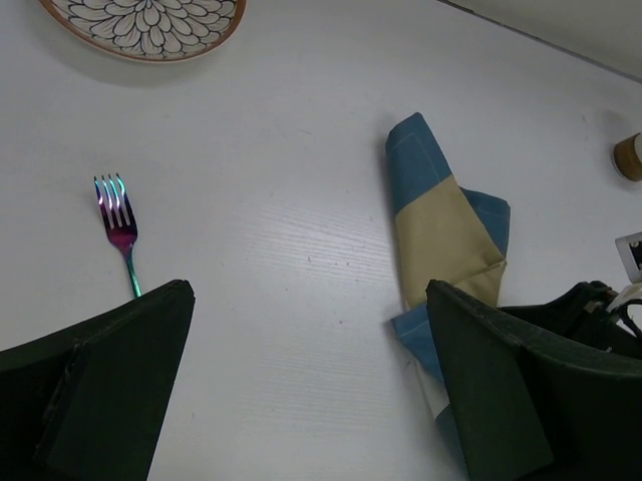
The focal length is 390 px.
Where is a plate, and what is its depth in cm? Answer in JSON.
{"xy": [150, 20], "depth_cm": 41.1}
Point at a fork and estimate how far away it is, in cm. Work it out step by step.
Pixel: (118, 225)
Endpoints: (108, 239), (137, 231)
Size in pixels = sqrt((137 - 108)^2 + (239 - 231)^2) = 30 px
Real size: about 2.6 cm
Depth = focal length * real size / size in pixels = 390 * 2.6 / 30 = 33.8 cm
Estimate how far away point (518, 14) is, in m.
0.60
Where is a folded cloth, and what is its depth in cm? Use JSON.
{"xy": [441, 230], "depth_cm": 46.2}
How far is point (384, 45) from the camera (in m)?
0.51
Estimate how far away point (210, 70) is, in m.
0.42
